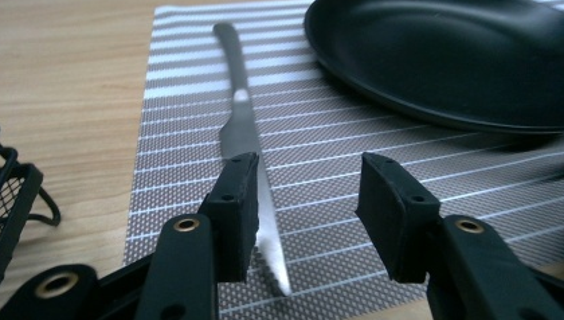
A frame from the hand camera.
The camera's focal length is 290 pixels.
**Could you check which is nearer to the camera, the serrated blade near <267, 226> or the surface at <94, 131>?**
The serrated blade near <267, 226>.

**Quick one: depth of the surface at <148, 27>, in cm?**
26.0 cm.

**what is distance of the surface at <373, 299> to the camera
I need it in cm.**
11.0 cm.

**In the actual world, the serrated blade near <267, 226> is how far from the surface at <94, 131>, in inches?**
4.7 in.

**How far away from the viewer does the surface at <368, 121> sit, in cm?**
17.8 cm.

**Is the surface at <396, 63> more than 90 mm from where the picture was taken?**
Yes.

